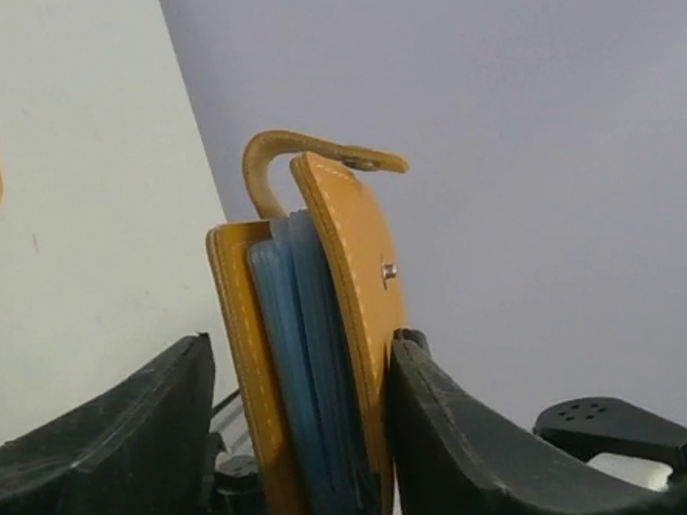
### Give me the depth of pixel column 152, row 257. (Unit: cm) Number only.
67.2

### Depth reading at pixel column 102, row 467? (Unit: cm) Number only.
7.8

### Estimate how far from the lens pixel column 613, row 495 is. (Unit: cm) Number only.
6.6

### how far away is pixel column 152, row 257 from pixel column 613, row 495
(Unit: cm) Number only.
64.6

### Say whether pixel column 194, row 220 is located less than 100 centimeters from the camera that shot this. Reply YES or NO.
YES

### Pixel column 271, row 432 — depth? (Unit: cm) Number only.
11.9

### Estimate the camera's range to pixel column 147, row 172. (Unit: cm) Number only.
69.7

